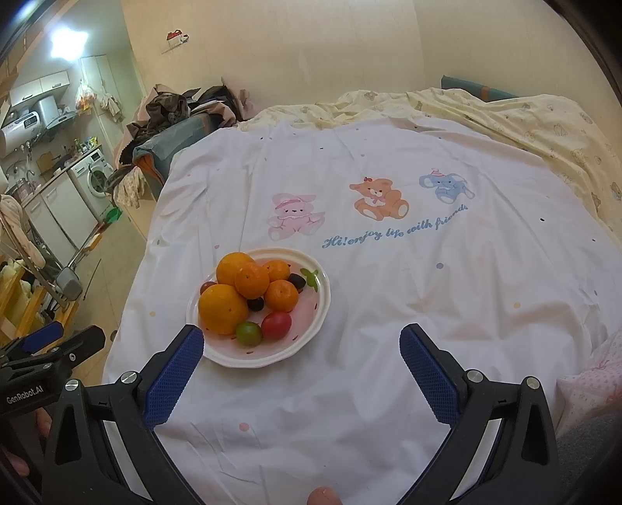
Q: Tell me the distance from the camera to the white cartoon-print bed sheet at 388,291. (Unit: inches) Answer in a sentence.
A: The white cartoon-print bed sheet at 388,291 sits about 11.3 inches away.
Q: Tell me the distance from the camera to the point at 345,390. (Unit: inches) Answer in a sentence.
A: The point at 345,390 sits about 8.0 inches away.
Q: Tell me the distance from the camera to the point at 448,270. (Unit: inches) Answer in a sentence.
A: The point at 448,270 sits about 11.0 inches away.
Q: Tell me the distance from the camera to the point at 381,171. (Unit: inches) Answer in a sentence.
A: The point at 381,171 sits about 19.6 inches away.
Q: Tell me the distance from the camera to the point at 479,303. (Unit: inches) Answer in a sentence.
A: The point at 479,303 sits about 9.3 inches away.
